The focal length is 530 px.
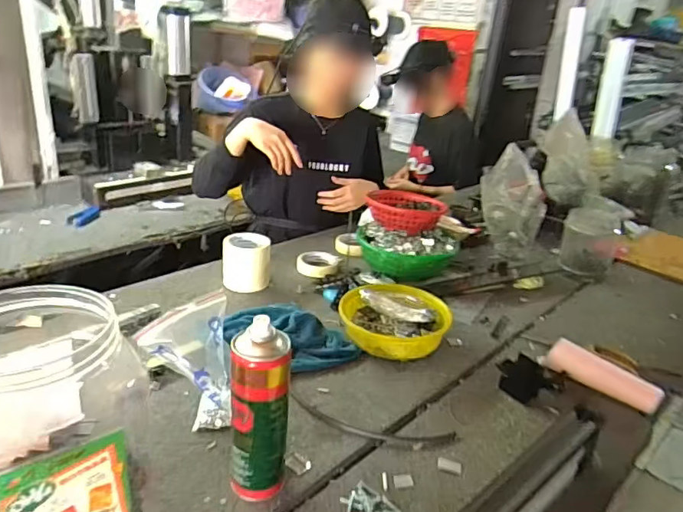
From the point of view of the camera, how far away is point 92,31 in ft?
6.236

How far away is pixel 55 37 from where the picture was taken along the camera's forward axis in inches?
73.26

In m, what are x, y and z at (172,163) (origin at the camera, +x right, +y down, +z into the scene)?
(-0.706, -0.385, 2.204)

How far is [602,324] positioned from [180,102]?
1.744 m

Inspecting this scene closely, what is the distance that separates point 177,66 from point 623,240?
1769mm

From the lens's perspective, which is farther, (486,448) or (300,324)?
(300,324)

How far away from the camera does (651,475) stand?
95.64 inches

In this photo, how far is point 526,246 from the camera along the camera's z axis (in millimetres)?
1471

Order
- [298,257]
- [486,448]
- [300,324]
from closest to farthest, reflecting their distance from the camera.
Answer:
[486,448] < [300,324] < [298,257]

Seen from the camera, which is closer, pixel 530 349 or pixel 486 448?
pixel 486 448

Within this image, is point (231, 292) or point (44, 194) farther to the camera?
point (44, 194)

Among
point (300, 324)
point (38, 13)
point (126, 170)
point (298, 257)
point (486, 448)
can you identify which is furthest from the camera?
point (126, 170)

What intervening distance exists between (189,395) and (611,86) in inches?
79.82

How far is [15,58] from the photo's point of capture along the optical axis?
5.662ft

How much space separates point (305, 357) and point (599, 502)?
18.59 inches

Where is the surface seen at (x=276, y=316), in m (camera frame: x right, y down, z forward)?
(-0.119, 0.110, 0.967)

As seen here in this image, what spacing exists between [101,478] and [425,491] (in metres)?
0.404

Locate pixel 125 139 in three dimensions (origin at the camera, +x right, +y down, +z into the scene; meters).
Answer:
(-0.867, -0.469, 2.121)

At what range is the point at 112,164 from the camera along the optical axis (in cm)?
211.4

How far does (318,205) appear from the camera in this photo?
5.199 feet

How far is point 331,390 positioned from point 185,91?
1.689m

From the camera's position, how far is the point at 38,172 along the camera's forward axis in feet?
6.086

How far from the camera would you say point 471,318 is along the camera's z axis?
109.8 centimetres
